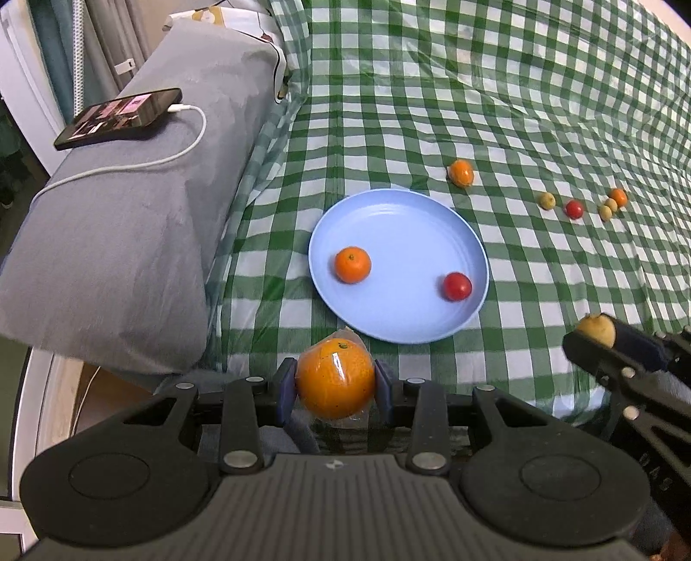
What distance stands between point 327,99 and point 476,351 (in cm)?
50.1

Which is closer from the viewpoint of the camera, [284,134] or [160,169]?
[160,169]

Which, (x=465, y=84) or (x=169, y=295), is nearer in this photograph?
(x=169, y=295)

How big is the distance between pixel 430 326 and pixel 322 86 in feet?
1.65

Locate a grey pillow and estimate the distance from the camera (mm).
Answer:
(130, 207), 218 mm

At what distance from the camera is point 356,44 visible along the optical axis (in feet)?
1.62

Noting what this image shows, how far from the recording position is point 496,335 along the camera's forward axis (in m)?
0.32

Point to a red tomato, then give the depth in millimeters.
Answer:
[457, 286], 321 millimeters

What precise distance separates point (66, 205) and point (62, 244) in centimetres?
4.3

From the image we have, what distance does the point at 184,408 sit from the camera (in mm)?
78

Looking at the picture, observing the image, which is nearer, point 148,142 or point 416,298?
point 148,142

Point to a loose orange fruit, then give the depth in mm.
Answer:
(461, 173), 418 mm

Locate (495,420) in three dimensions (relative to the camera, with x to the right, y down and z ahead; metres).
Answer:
(0.041, 0.035, 0.072)

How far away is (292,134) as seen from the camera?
477 millimetres

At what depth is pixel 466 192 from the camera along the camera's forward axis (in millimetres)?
427

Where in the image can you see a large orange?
[336, 380]

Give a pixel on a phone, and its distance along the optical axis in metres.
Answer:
(119, 118), 0.238 metres

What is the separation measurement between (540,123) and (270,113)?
1.731 feet

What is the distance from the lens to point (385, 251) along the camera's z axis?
362mm

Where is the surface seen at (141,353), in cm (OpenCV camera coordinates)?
(-15.1, 5.0, 21.1)

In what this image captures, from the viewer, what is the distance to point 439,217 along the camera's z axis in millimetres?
375

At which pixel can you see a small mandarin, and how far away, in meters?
[353,264], 0.323 meters

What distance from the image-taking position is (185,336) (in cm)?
26.2
